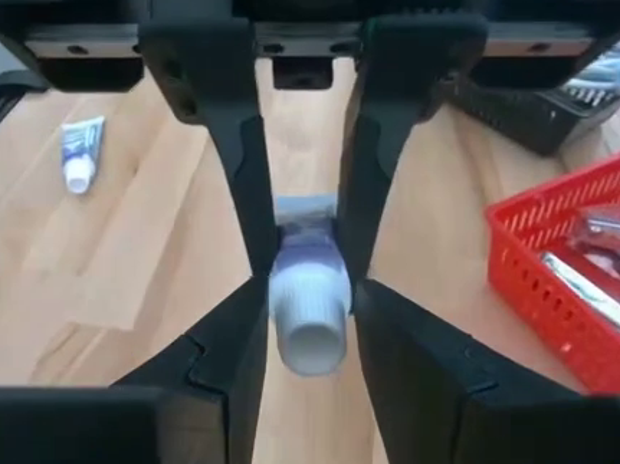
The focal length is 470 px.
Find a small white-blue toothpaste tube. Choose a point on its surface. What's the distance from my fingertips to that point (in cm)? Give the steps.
Where the fingertips would meet: at (322, 294), depth ≈ 10.9 cm
Small white-blue toothpaste tube: at (81, 132), depth ≈ 38.4 cm
Ahead = object depth - fingertip depth = 38.4 - 10.9 = 27.5 cm
Right of the fingertips ≈ -17.2 cm
Down from the fingertips ≈ -8.6 cm
Distance = √(ahead² + right² + down²) = √(27.5² + (-17.2)² + (-8.6)²) = 33.6 cm
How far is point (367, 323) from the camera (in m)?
0.10
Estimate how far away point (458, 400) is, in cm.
6.0
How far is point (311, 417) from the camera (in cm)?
23.3
